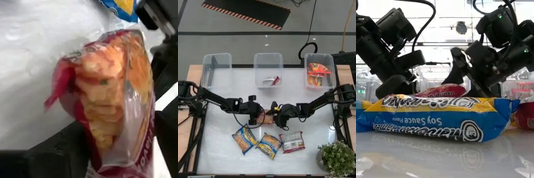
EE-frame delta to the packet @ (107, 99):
left: 1.1 cm, then up: 2.6 cm, then back: 3.0 cm
